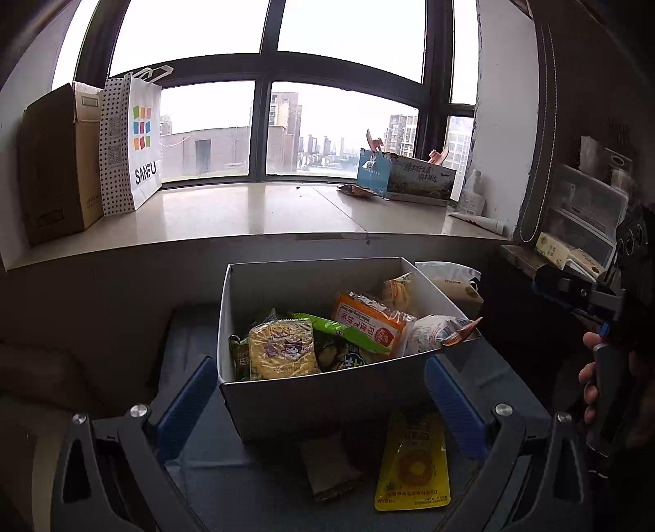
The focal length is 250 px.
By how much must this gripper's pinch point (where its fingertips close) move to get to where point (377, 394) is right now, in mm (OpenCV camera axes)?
(58, 83, 114)

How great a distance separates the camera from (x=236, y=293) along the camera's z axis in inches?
14.24

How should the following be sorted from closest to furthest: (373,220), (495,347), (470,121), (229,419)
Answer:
(229,419)
(373,220)
(470,121)
(495,347)

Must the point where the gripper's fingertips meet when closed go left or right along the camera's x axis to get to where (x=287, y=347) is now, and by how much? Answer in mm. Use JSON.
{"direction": "left", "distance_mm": 38}

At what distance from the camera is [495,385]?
1.072 ft

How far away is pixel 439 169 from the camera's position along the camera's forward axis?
77.6cm

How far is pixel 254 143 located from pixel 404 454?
3.189ft

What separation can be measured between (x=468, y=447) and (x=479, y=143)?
0.99 meters

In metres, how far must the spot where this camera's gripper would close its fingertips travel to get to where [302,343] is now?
0.16

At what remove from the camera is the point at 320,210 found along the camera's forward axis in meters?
0.59

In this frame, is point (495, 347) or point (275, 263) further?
point (495, 347)

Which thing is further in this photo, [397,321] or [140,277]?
[140,277]

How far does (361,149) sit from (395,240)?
577 millimetres

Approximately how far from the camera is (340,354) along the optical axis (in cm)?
31.2

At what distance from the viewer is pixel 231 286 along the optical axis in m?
0.35

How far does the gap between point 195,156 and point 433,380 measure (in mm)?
1007

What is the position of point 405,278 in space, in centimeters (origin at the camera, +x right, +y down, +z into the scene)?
(12.5, -0.8, 36.7)

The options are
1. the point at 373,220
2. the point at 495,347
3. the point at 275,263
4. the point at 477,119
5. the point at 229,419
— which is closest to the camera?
the point at 229,419

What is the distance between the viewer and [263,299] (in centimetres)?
38.2

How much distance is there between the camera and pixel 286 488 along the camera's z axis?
19.8 centimetres

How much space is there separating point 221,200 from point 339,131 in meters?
0.58

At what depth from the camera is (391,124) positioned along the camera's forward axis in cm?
91.1

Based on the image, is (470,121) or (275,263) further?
(470,121)

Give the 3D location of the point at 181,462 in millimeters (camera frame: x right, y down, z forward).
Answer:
(-160, 202, 197)

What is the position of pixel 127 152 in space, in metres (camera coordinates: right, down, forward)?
(-0.500, -0.335, 0.430)

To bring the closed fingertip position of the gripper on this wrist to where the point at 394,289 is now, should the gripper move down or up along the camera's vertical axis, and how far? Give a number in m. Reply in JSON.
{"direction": "up", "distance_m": 0.025}

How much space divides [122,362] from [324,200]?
2.277 ft
